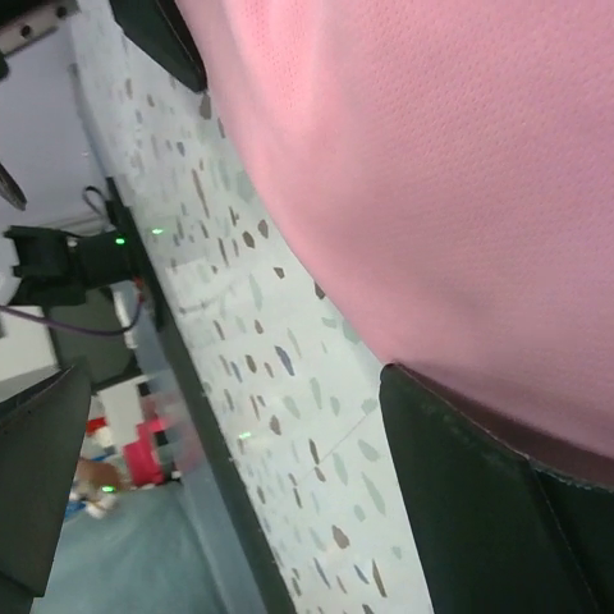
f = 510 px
The forward distance from the fingertips along the approach axis to the pink fabric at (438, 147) is 0.9 cm.
Measured sideways from the fingers, the position of the pink fabric is 4.1 cm right.
